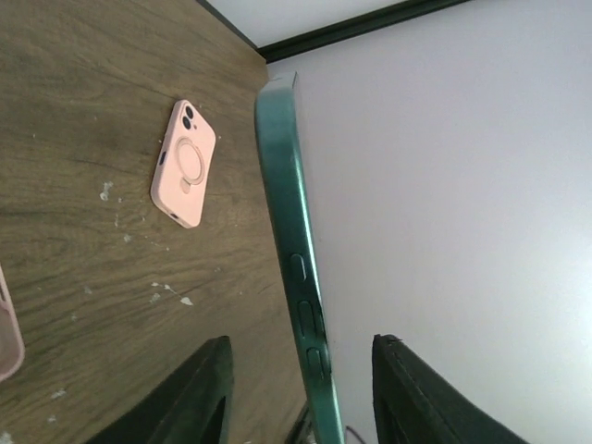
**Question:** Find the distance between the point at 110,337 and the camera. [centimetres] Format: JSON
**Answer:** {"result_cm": 30.5}

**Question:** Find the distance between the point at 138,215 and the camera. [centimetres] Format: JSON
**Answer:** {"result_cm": 35.8}

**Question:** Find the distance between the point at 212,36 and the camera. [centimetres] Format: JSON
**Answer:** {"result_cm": 56.4}

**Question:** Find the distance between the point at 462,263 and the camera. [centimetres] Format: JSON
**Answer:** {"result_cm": 75.5}

